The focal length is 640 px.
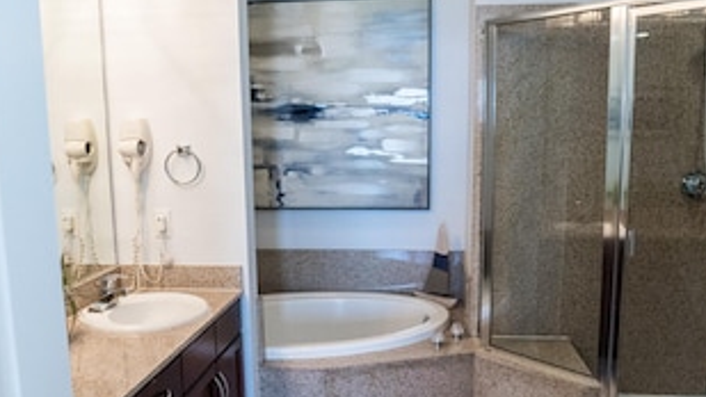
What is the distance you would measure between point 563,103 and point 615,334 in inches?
42.1

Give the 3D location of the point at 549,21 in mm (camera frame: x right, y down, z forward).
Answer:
(867, -778, 2916)

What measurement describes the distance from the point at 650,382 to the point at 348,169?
1823 millimetres

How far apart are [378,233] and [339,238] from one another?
23cm

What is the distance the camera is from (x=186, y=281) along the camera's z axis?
268 cm

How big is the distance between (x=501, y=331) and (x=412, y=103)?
4.27ft

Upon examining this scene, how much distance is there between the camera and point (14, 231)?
0.79 m

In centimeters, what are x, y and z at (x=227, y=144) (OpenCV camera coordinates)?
(-51, -21, 260)

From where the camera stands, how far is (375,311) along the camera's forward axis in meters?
3.57

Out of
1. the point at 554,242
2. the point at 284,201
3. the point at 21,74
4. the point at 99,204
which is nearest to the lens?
the point at 21,74

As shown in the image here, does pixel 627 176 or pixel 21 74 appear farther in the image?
pixel 627 176

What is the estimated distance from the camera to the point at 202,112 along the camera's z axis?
8.52 feet

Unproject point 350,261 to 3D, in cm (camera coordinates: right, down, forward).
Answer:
(-2, 37, 368)

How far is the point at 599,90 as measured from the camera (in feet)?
9.28

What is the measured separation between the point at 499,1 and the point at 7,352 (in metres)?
2.74

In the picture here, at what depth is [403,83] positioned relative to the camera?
350 cm

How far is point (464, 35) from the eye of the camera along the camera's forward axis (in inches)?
138

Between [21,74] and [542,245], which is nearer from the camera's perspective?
[21,74]

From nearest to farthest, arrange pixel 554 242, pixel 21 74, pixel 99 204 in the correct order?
pixel 21 74
pixel 99 204
pixel 554 242

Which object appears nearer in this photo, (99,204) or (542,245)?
(99,204)

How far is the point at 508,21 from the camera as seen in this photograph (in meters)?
2.97

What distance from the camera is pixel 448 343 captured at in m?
3.05

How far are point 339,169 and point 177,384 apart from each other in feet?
6.08
